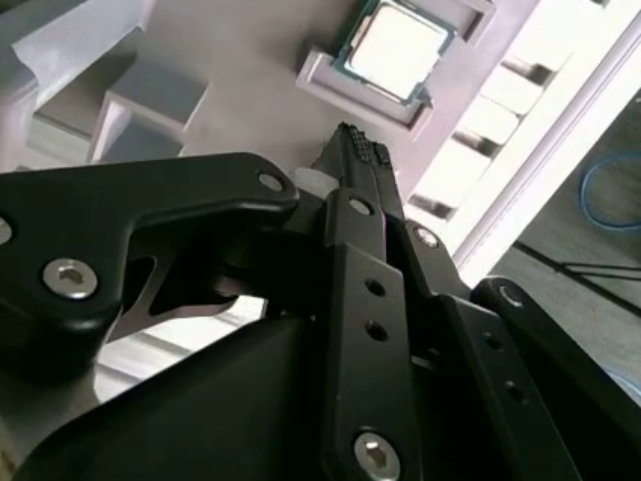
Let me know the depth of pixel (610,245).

That's 1335 millimeters.

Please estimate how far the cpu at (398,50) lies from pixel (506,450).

Just about 190 millimeters.

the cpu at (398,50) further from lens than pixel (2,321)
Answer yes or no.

yes

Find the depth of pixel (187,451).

Estimated at 64 millimeters.

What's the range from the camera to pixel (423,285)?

The camera is 112 millimeters from pixel (423,285).

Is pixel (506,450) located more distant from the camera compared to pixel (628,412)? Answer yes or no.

no

